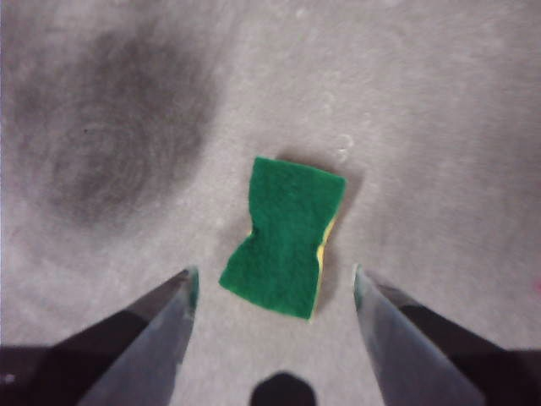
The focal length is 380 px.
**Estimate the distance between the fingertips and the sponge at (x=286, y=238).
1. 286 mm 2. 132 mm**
2

